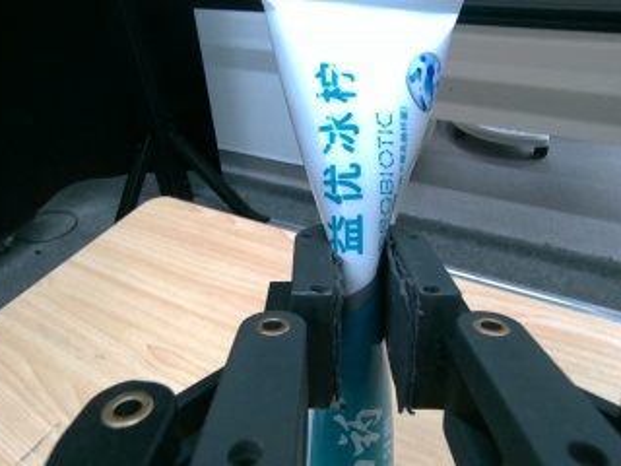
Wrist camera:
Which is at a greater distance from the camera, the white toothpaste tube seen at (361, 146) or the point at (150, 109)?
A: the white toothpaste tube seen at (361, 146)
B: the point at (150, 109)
B: the point at (150, 109)
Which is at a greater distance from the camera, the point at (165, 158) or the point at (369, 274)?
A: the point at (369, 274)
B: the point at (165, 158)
B: the point at (165, 158)
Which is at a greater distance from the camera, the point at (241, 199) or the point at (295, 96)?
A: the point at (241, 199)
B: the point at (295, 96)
A: the point at (241, 199)
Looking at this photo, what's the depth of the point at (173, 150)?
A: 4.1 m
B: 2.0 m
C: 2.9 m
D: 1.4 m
D: 1.4 m
